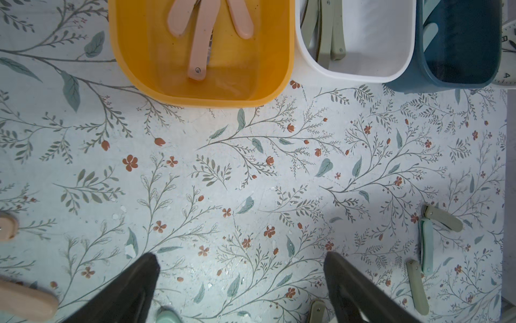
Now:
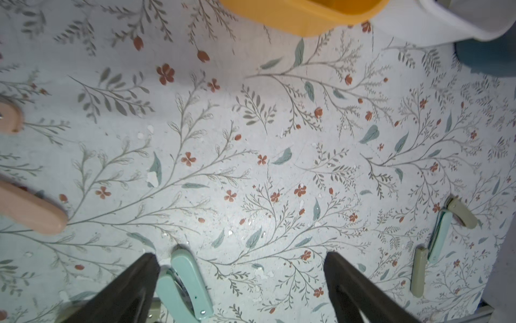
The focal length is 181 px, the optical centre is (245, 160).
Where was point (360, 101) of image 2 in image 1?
[307, 142]
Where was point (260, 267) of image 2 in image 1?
[246, 314]
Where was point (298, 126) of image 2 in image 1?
[254, 176]
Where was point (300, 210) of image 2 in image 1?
[273, 250]
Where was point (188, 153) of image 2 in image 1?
[158, 222]
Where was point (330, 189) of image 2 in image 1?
[299, 224]
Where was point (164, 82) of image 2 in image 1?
[130, 169]
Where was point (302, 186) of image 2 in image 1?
[270, 227]
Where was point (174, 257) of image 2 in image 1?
[159, 320]
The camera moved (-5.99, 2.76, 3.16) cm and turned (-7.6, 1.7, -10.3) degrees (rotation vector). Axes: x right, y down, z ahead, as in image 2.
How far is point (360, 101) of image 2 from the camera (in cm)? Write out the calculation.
Same point in image 1: (307, 142)
Lens distortion: small
Without the rotation = (307, 142) rotated by (7.6, -1.7, 10.3) degrees = (307, 129)
Disparity in x = 307 - 360 = -53 px
Pixels from centre = 307 - 245 = 62 px
Depth = (focal length * move right - pixels from centre * move ahead) / disparity = (181 * (-5.99) - 62 * 3.16) / (-53) = (-1084.19 - 195.92) / (-53) = -1280.11 / (-53) = 24.2 cm
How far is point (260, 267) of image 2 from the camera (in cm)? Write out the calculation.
Same point in image 1: (246, 314)
Lens distortion: small, but non-square pixels can throw off triangulation
Depth: about 24.6 cm
